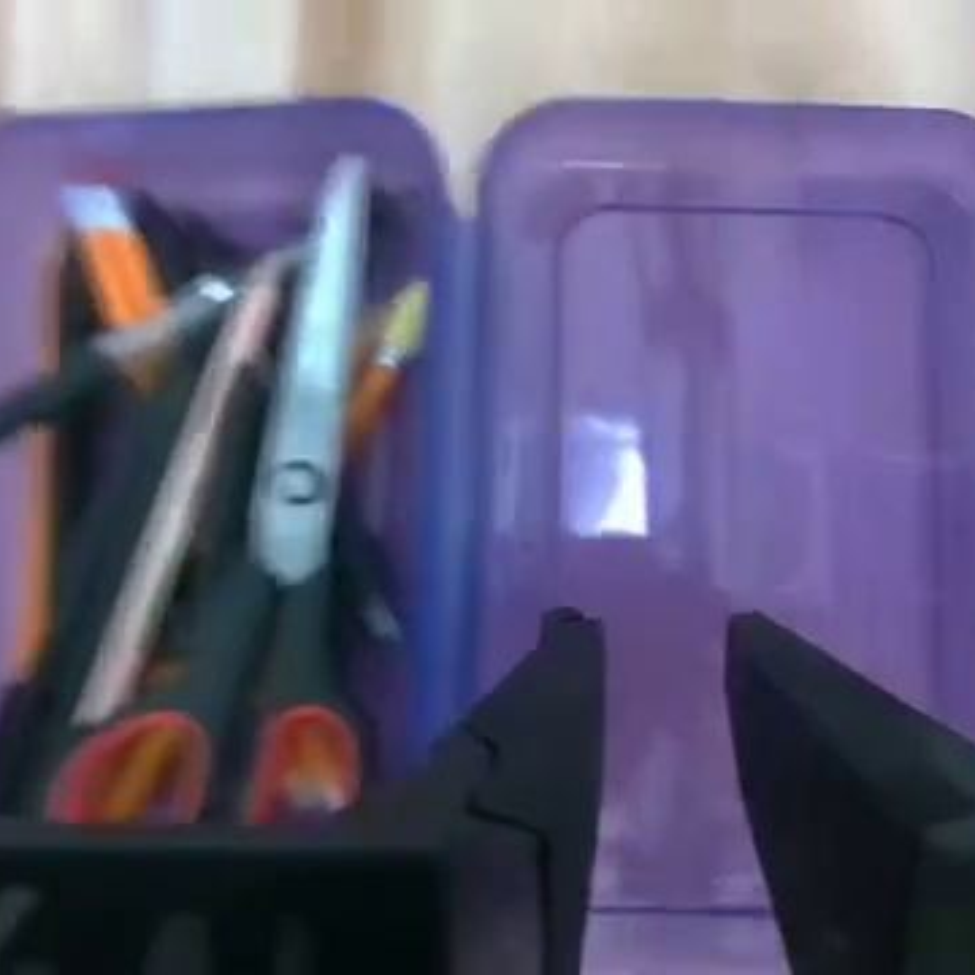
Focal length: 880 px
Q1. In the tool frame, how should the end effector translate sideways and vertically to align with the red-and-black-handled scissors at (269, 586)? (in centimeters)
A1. left by 8.8 cm, then down by 4.3 cm

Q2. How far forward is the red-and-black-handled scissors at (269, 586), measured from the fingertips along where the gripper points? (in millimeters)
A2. 101 mm

